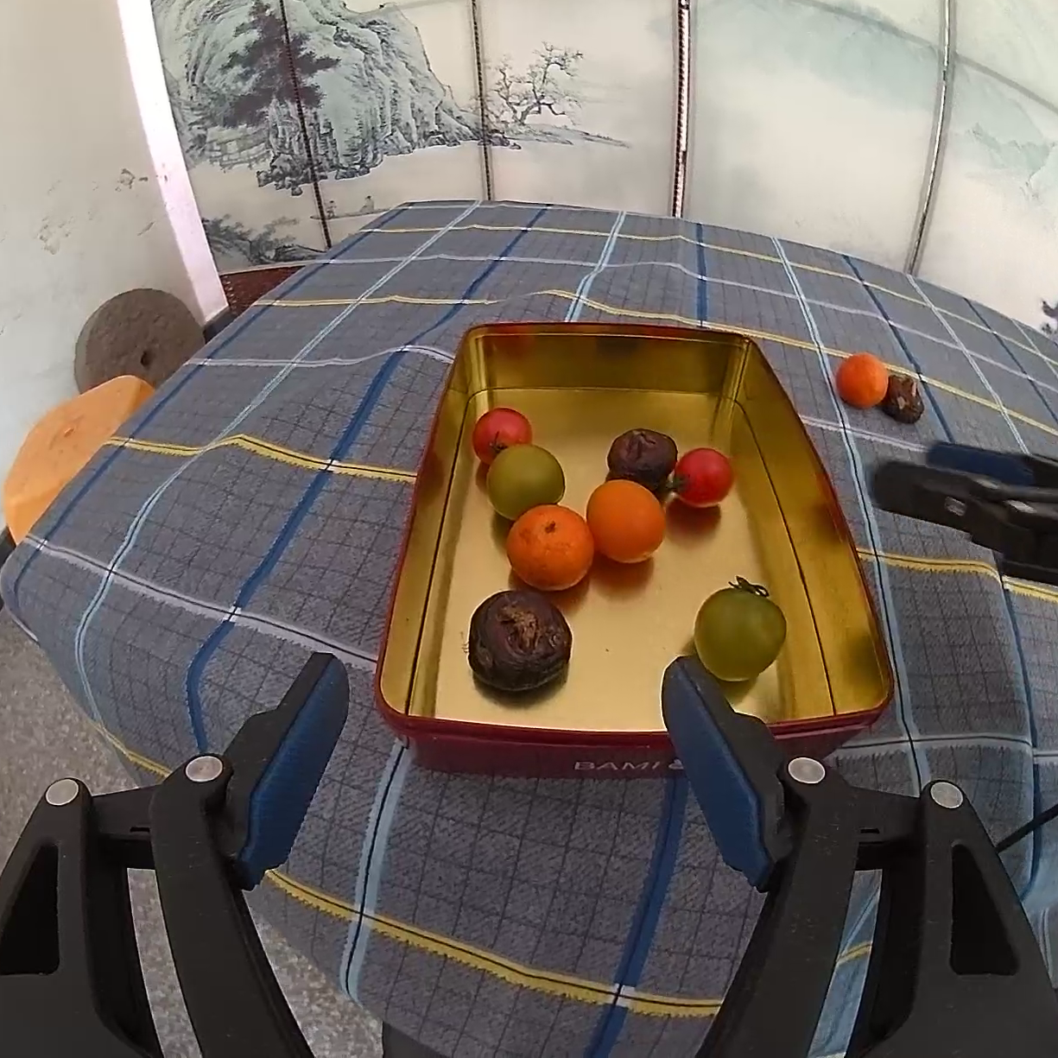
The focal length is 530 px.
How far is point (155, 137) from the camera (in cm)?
104.6
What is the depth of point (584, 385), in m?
0.321
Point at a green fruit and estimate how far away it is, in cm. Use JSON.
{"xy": [526, 478], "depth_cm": 23.7}
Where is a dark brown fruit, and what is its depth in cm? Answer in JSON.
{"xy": [522, 638], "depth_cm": 18.7}
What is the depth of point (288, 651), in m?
0.212
